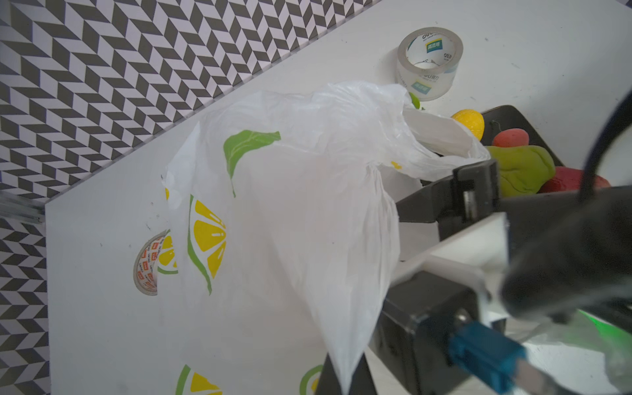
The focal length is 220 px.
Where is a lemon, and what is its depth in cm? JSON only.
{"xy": [468, 117], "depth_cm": 30.6}
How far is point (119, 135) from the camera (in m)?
0.461
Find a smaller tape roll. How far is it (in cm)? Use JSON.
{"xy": [431, 48], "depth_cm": 39.7}
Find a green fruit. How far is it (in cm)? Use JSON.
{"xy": [525, 163], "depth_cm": 27.2}
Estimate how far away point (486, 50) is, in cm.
41.5
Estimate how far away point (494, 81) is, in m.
0.389
